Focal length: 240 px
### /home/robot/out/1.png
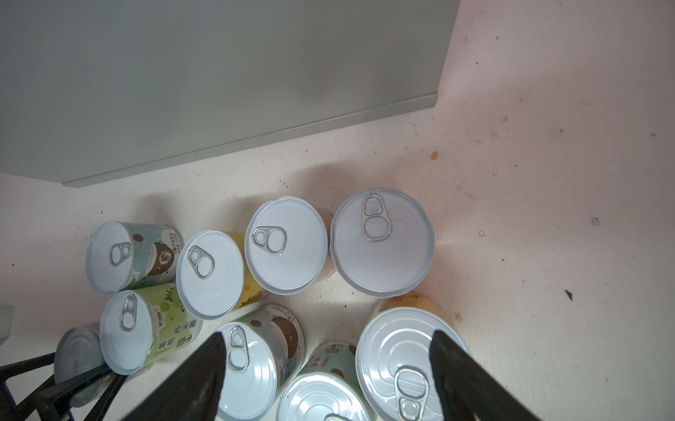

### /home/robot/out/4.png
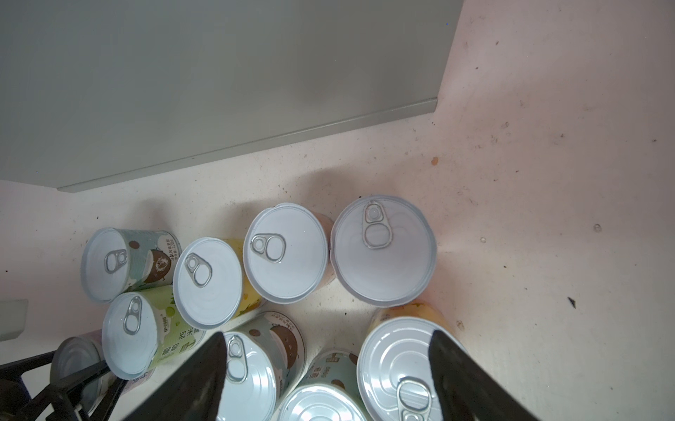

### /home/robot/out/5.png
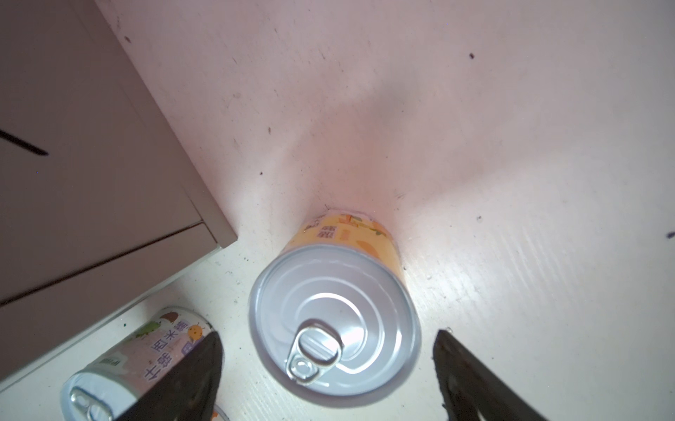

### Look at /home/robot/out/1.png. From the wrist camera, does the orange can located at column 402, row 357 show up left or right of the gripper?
It's right for the orange can located at column 402, row 357.

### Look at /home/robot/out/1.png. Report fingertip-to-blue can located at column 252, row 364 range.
0.131 m, roughly.

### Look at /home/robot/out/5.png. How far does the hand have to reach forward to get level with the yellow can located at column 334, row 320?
0.007 m ahead.

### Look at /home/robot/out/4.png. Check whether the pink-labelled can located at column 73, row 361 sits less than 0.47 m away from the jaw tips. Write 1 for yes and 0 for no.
1

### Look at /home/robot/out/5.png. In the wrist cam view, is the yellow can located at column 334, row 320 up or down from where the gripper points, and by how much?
Go 0.004 m up.

